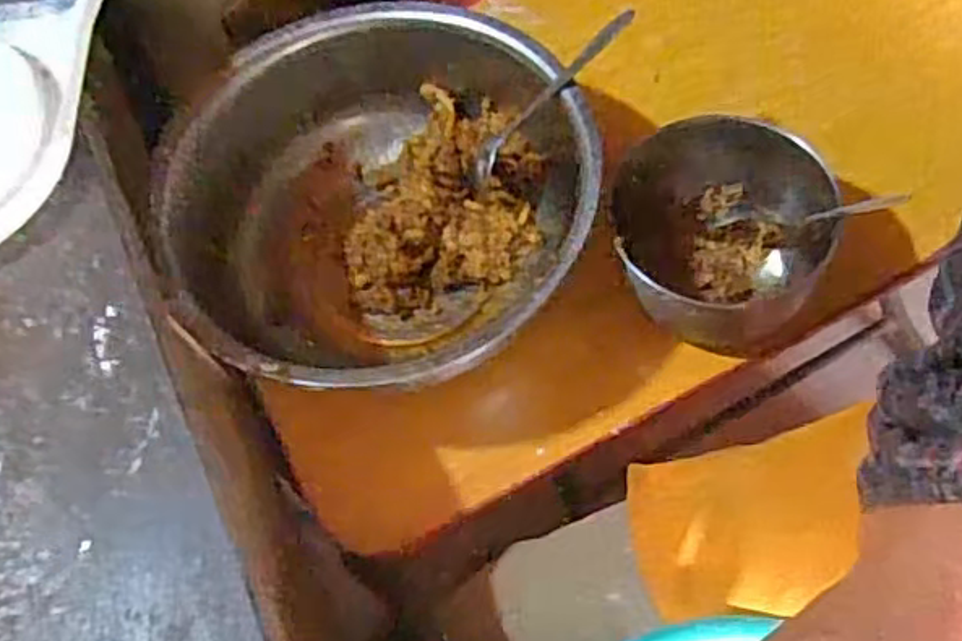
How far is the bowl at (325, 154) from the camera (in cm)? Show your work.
Edge pixels: (151, 193), (603, 193)
Physical size ≈ 30.2 cm
Size in the image = 603 - 151 = 452 px
Focal length ≈ 920 px
Depth = focal length × physical size / size in the image = 920 × 30.2 / 452 = 61.5 cm
